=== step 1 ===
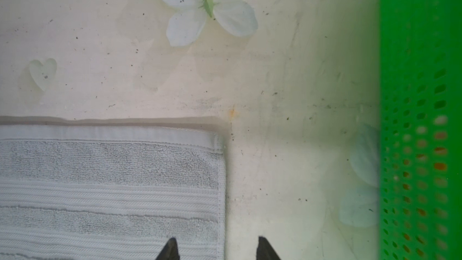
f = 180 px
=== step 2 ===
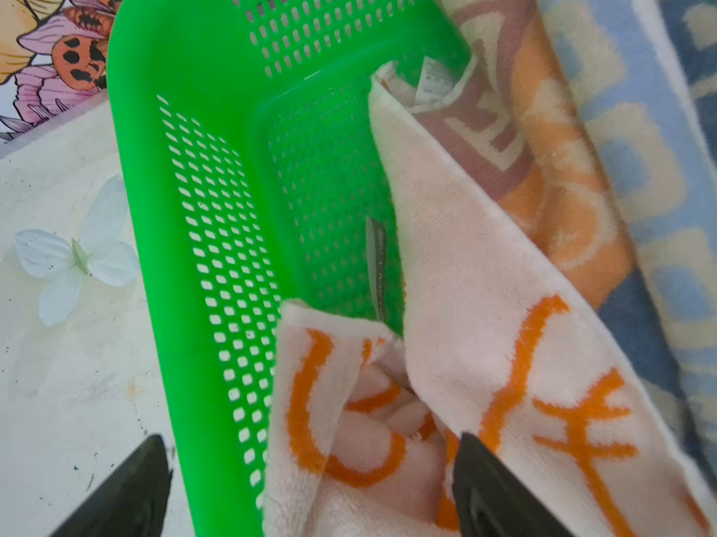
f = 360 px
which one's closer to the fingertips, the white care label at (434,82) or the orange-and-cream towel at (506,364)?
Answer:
orange-and-cream towel
